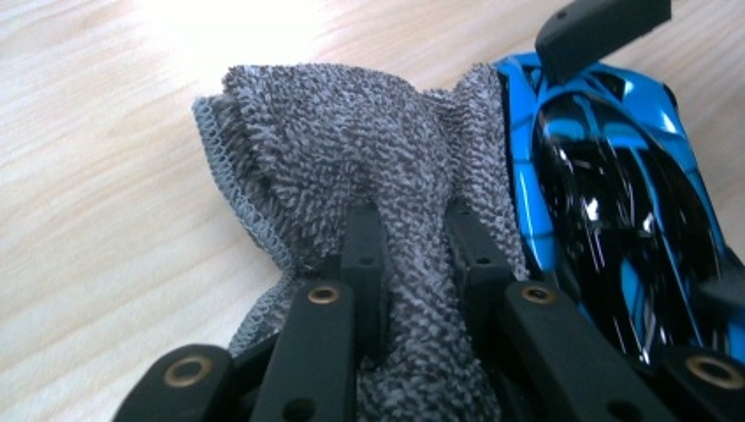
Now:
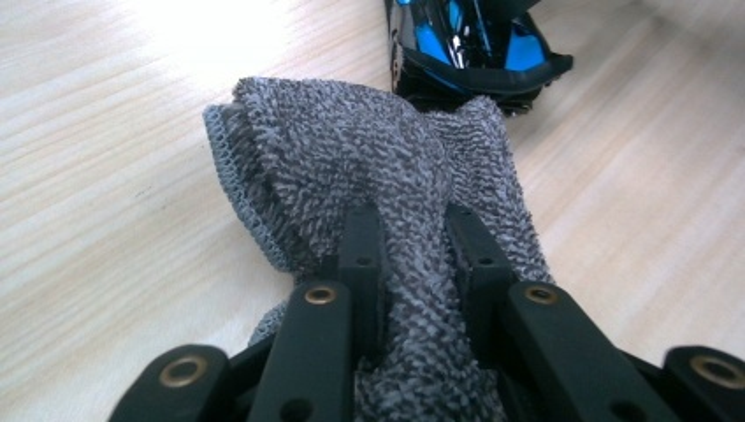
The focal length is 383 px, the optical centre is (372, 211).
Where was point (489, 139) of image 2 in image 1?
moved
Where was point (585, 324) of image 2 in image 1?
on the gripper
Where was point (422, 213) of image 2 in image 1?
moved
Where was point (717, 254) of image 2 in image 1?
out of view
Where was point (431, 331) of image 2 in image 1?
moved
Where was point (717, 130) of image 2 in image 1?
out of view
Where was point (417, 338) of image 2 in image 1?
moved
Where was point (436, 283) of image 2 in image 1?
moved
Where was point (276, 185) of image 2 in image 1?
moved
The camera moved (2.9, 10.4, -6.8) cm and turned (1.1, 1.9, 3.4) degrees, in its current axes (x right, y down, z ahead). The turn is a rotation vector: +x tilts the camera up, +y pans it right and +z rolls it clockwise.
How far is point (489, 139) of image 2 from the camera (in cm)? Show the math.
Same point in image 1: it moved, so can't triangulate
Depth by eye ~ 11.0 cm
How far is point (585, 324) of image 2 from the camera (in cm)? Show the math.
Same point in image 1: it moves with the camera, so can't triangulate
Depth by eye ~ 6.1 cm
